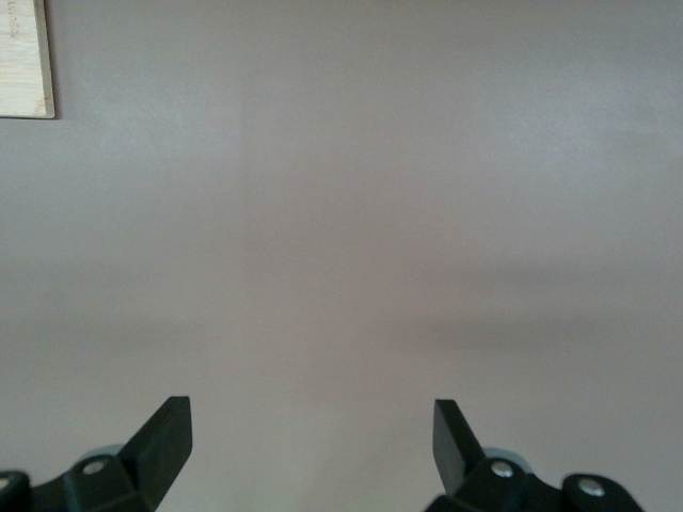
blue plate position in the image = Not in frame
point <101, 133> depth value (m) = 0.52
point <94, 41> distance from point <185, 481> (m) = 0.62
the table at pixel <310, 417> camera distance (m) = 0.61
